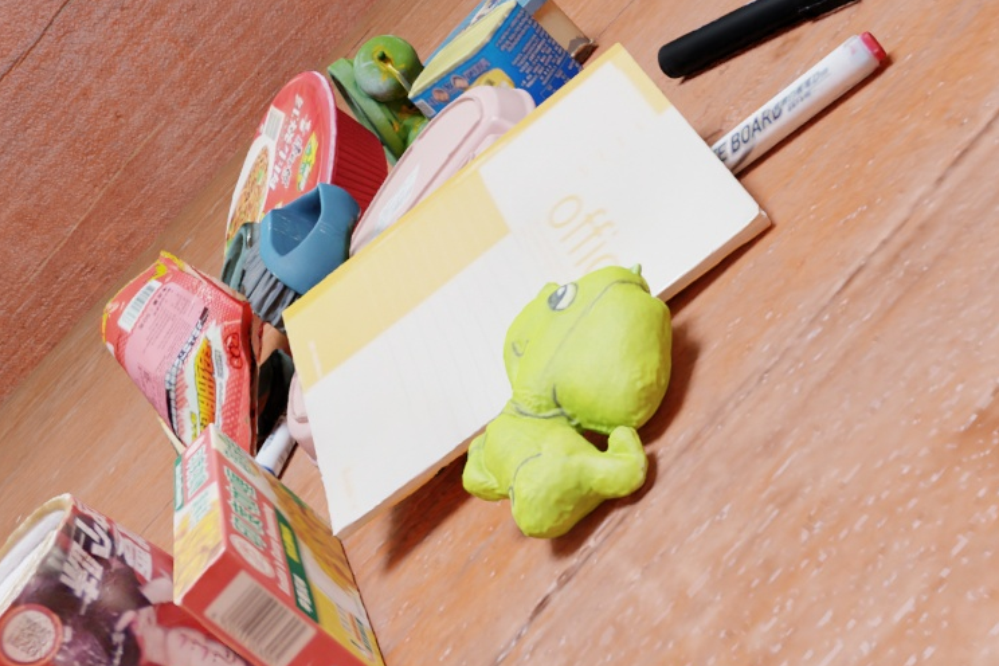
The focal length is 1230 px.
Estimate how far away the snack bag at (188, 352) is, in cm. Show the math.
Edges: (137, 275), (254, 449)
Actual size ≈ 13.3 cm
Apparent size = √((254 − 137)² + (449 − 275)²) = 210 px
Depth = focal length × actual size / apparent size = 1230 × 13.3 / 210 = 77.9 cm
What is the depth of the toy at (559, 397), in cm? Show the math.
Edges: (623, 266), (533, 538)
Actual size ≈ 9.8 cm
Apparent size = √((623 − 533)² + (538 − 266)²) = 287 px
Depth = focal length × actual size / apparent size = 1230 × 9.8 / 287 = 42.0 cm
